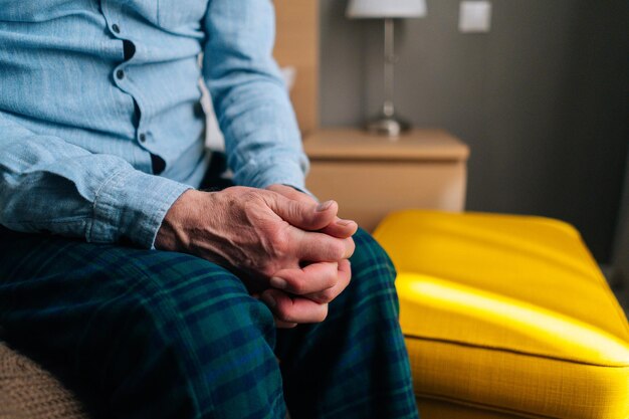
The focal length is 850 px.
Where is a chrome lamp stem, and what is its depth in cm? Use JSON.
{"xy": [388, 107], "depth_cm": 224.2}
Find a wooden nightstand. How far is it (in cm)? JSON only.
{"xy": [386, 171], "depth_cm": 189.1}
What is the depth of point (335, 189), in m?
1.915
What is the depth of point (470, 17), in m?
2.184
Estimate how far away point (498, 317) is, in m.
1.236
